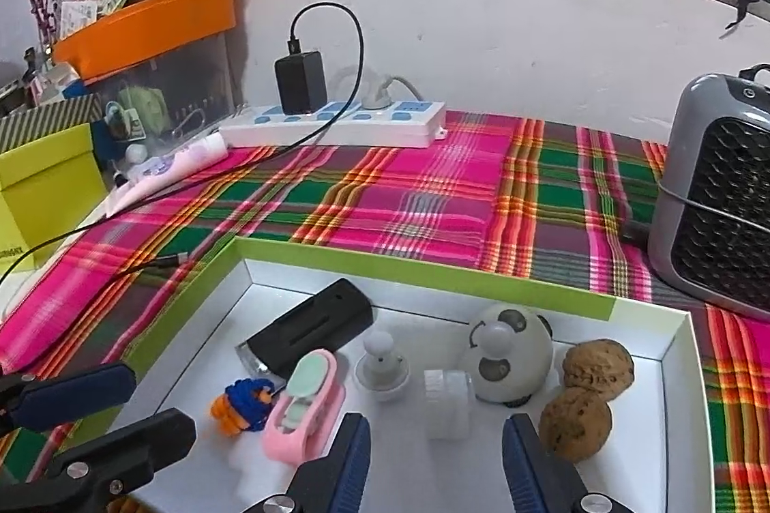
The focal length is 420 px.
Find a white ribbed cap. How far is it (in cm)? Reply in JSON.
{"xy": [447, 405], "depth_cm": 15.0}
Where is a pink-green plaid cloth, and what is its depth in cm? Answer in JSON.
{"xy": [422, 190], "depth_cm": 31.0}
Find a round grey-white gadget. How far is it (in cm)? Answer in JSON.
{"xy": [509, 354], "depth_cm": 17.3}
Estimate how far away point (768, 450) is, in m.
0.149
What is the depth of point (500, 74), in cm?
45.3
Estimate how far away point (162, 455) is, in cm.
11.0
